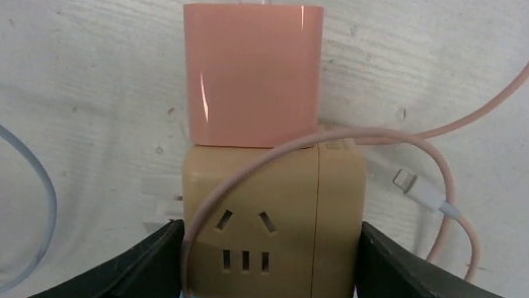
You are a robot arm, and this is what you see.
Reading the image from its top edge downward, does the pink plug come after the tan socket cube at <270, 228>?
No
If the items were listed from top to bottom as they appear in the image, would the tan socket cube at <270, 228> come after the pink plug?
Yes
